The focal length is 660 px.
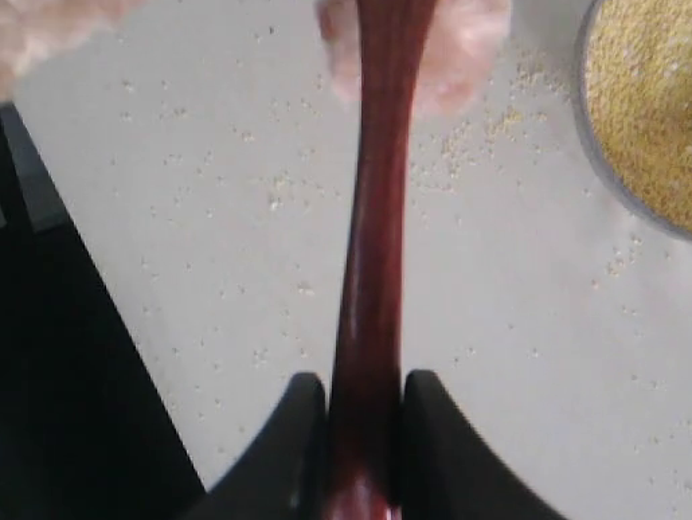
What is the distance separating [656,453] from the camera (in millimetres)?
329

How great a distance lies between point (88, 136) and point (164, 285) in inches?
3.45

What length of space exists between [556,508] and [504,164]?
6.90 inches

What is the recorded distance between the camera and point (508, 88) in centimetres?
32.3

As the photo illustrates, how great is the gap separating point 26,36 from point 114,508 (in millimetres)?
265

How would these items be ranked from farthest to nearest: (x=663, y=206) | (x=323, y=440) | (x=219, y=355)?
(x=219, y=355) → (x=663, y=206) → (x=323, y=440)

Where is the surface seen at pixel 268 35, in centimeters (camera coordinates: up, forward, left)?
(11.4, 33.5, 3.9)

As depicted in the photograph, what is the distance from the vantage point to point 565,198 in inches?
12.75

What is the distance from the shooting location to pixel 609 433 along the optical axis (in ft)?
1.085

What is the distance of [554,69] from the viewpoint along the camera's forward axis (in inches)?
12.54

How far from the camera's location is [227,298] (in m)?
0.350

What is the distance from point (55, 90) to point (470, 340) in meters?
0.252

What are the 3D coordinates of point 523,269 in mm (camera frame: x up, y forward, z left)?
(-5, 329, -89)

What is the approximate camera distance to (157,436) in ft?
1.177

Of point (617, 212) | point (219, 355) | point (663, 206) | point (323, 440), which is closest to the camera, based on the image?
point (323, 440)

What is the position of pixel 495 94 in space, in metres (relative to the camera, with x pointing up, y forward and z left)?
(0.082, 0.324, -0.074)

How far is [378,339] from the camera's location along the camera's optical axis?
0.368 feet

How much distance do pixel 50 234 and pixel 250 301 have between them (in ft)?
0.379

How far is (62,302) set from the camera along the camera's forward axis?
1.175 ft

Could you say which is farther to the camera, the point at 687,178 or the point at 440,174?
the point at 440,174

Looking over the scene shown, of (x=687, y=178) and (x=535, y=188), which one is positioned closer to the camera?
(x=687, y=178)

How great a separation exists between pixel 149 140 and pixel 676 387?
293mm

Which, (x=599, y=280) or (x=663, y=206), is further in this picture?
(x=599, y=280)
